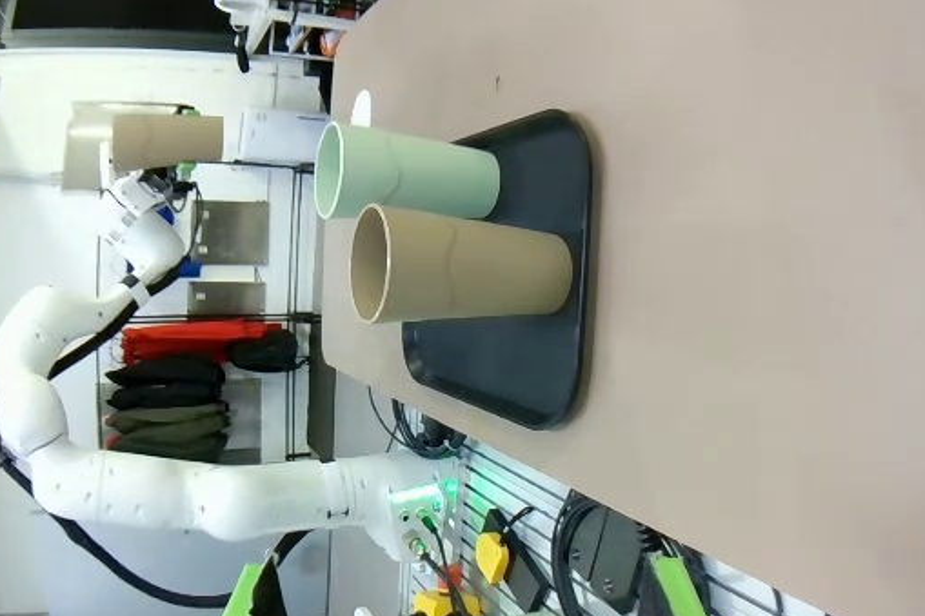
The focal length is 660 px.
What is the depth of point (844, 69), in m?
0.274
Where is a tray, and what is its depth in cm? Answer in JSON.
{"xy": [511, 366], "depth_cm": 58.9}
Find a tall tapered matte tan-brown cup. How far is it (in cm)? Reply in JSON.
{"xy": [424, 266], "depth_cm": 43.6}
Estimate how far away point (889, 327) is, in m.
0.272
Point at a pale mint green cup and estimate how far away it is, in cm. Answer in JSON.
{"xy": [366, 166], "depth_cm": 51.8}
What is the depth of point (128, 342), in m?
3.725
